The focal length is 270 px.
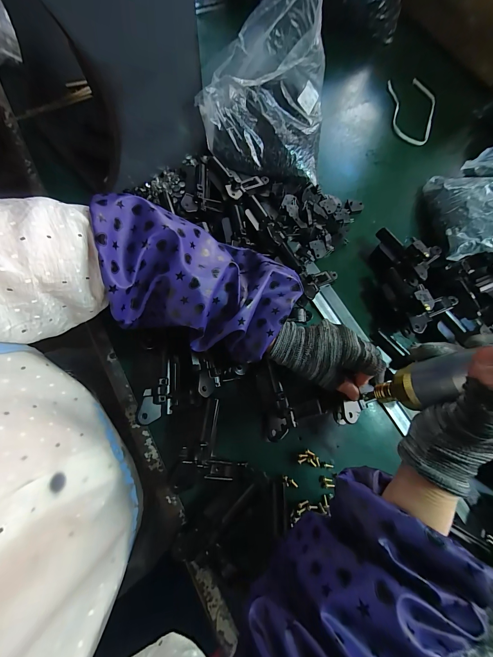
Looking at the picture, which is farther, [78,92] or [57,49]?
[78,92]

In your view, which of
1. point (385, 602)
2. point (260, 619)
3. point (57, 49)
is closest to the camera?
point (385, 602)

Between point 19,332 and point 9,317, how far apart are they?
0.58 inches

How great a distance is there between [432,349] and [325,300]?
18.6 cm

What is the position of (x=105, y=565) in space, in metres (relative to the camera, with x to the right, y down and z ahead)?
(-0.101, 0.169, 0.200)

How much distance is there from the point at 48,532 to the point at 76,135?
535 mm

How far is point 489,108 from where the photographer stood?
51.8cm

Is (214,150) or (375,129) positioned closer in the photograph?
(214,150)

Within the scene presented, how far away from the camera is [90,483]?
8.61 inches

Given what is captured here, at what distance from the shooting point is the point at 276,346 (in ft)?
0.923

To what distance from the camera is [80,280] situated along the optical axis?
0.701 feet

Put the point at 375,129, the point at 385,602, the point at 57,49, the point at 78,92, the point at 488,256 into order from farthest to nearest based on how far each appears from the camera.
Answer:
the point at 375,129
the point at 78,92
the point at 57,49
the point at 488,256
the point at 385,602

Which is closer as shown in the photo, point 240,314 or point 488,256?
point 240,314

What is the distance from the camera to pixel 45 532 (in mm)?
173

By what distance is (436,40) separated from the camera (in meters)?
0.583

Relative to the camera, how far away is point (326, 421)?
1.138 ft

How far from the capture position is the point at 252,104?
0.386m

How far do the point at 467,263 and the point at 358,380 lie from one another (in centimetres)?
24.7

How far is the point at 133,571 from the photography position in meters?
0.405

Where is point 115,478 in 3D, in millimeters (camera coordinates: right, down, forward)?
(-112, 128, 235)

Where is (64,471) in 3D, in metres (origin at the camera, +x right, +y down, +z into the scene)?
(-0.135, 0.106, 0.205)

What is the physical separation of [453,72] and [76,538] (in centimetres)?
100.4

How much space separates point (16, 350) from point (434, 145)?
73.5 cm
